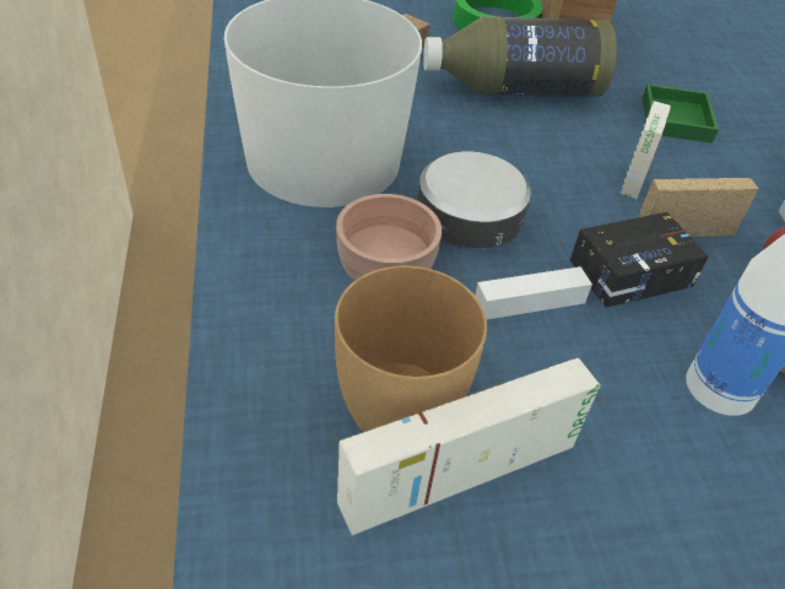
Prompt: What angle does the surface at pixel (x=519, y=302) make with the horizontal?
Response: 89°

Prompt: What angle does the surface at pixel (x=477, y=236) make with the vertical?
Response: 0°

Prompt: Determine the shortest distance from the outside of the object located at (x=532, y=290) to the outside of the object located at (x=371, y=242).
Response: 3.6 centimeters

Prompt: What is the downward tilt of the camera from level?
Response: 46°

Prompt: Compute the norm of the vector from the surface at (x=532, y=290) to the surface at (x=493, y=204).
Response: 7.7 centimeters

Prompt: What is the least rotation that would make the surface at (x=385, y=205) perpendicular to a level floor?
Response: 2°

